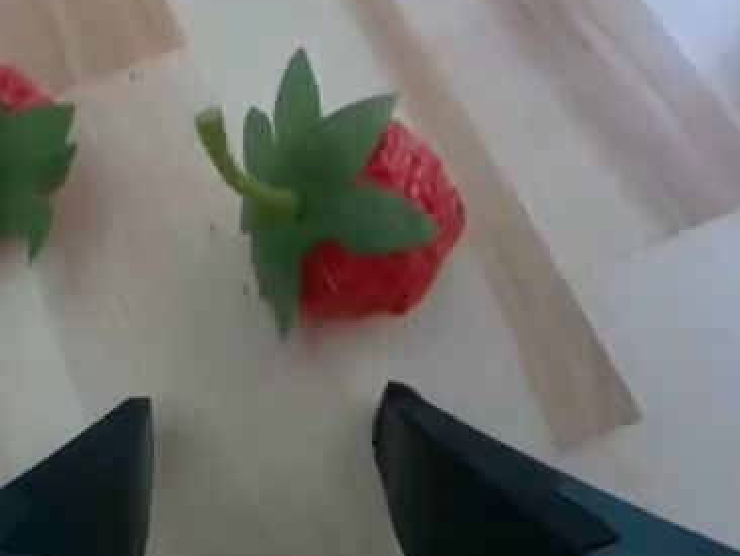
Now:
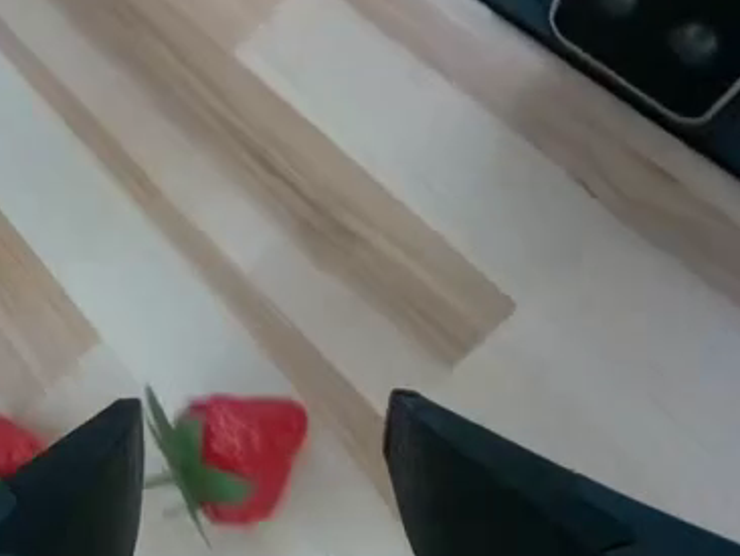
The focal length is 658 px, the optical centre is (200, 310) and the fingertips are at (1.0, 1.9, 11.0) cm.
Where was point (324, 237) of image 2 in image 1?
[545, 33]
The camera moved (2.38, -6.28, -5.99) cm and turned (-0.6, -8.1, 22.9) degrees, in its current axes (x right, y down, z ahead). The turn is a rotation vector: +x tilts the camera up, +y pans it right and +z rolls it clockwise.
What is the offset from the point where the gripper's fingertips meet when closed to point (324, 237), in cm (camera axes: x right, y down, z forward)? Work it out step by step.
Same point in image 1: (545, 33)
Lens distortion: small
Corrected for the turn = (545, 33) rotated by (0.6, 8.1, -22.9) degrees = (520, -138)
Shift in y = -138 - 237 = -375 px
Pixels from centre = -138 - 310 = -448 px
Depth = (focal length * move down - pixels from centre * move ahead) / shift = (658 * (-6.28) - (-448) * (-5.99)) / (-375) = (-4132.24 - 2683.52) / (-375) = -6815.76 / (-375) = 18.2 cm
Right of the camera = (x - centre x) * depth / focal length = (324 - 200) * 18.2 / 658 = 3.4 cm
Down from the camera = (y - centre y) * depth / focal length = (237 - 310) * 18.2 / 658 = -2.0 cm
From the fingertips = (right, down, depth) - fingertips = (3.4, -2.0, 18.2) - (1.0, 1.9, 11.0) = (2.4, -3.9, 7.2) cm
Would closing now pinch that exact spot? no
